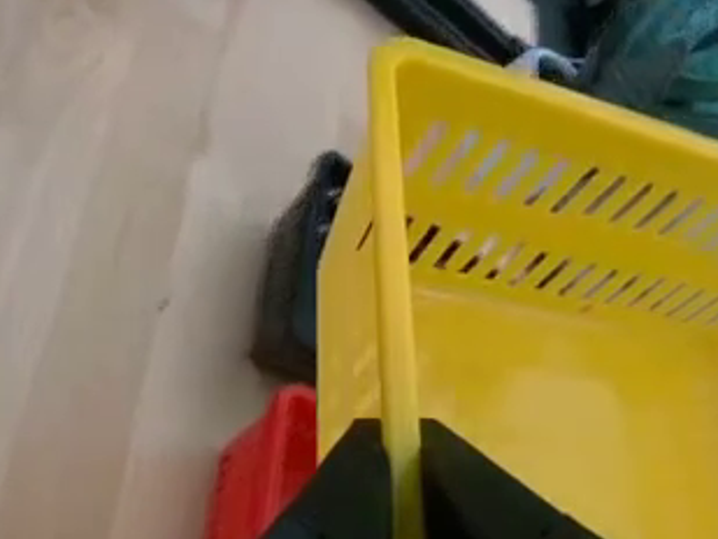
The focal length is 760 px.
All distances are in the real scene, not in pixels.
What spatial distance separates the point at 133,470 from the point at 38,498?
42mm

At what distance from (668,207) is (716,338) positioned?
0.061 meters

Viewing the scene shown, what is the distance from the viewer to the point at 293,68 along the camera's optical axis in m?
0.477

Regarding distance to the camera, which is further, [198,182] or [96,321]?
[198,182]

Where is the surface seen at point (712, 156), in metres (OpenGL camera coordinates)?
(0.068, 0.021, -0.150)

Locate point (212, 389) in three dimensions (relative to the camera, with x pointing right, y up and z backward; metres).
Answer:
(-0.069, -0.056, -0.346)

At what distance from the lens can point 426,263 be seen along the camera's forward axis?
0.167m

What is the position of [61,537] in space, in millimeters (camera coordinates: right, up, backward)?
(-113, -102, -273)

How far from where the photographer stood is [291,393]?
0.970ft

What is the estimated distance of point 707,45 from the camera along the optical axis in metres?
0.515

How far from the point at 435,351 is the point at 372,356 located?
6.3cm

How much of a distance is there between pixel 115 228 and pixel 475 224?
228 mm

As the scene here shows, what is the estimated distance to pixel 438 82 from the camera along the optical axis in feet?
0.426

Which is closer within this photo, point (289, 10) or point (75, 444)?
point (75, 444)

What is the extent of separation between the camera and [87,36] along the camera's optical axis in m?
0.372

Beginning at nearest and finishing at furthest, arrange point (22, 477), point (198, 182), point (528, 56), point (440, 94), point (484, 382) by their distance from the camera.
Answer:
point (440, 94)
point (484, 382)
point (22, 477)
point (198, 182)
point (528, 56)

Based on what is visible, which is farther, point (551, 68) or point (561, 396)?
point (551, 68)

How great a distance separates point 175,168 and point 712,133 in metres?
0.354

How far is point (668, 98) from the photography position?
0.502 m

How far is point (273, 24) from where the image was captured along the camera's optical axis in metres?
0.479

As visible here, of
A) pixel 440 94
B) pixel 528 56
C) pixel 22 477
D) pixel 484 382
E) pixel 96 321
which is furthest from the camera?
pixel 528 56

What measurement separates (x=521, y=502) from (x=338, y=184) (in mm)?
320

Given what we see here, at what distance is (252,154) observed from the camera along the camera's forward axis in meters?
0.422
